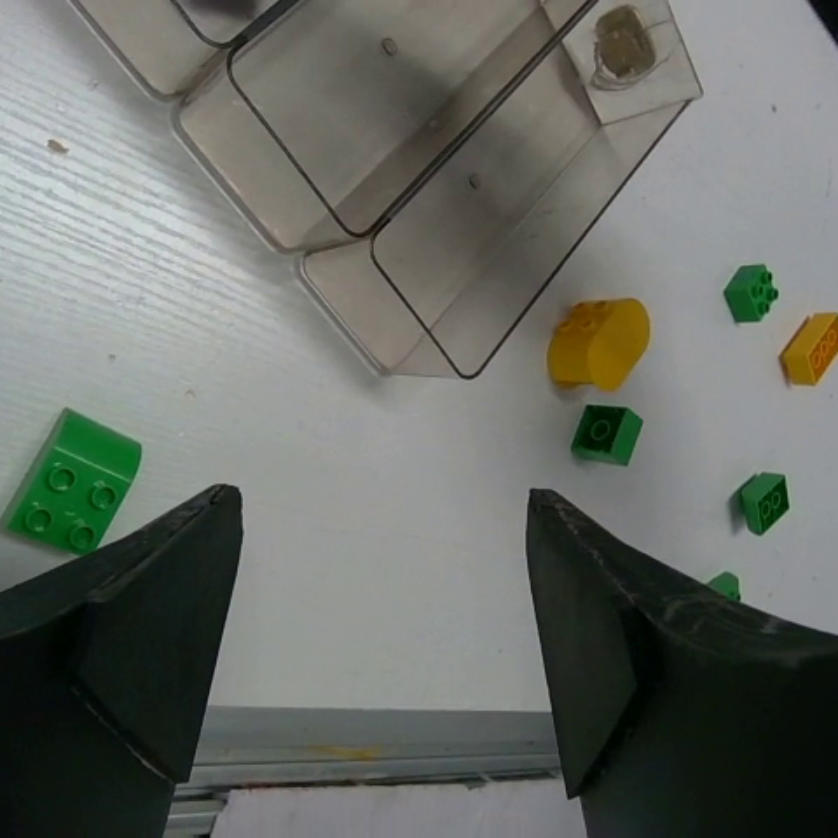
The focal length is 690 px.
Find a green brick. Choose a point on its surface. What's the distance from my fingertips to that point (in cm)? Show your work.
Where the fingertips would meet: pixel (381, 503), depth ≈ 14.9 cm
Green brick: pixel (63, 507), depth ≈ 24.6 cm
Forward = object depth - fingertip depth = 24.6 - 14.9 = 9.7 cm
Right of the fingertips ≈ -11.8 cm
Down from the fingertips ≈ 1.3 cm
Distance = sqrt(forward^2 + right^2 + down^2) = sqrt(9.7^2 + (-11.8)^2 + 1.3^2) = 15.3 cm
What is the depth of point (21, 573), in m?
0.26
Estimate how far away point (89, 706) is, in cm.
8.0
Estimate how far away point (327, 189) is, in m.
0.32
